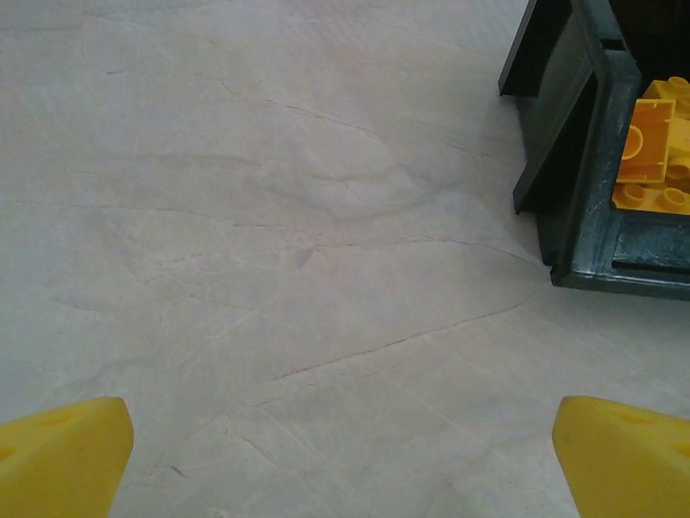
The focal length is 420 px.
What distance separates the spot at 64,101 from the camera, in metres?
0.233

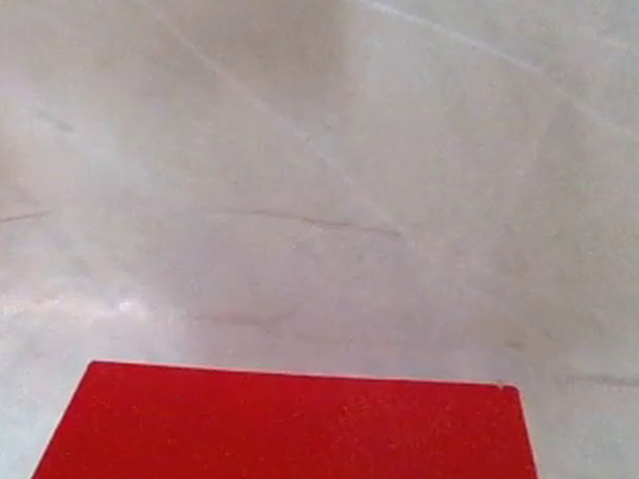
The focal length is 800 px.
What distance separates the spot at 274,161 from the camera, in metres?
0.102

